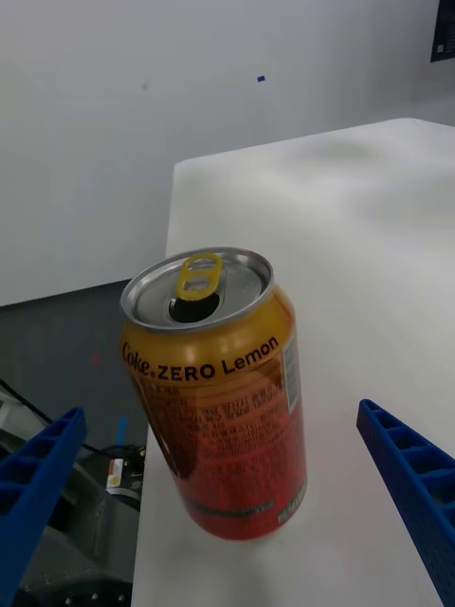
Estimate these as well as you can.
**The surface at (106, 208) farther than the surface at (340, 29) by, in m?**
0.32

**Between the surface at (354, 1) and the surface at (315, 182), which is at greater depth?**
surface at (354, 1)

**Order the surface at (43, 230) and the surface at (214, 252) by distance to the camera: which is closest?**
surface at (214, 252)

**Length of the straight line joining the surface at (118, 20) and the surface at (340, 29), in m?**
0.92

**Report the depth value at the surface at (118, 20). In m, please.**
1.49

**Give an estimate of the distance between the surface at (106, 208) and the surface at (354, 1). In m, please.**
1.41

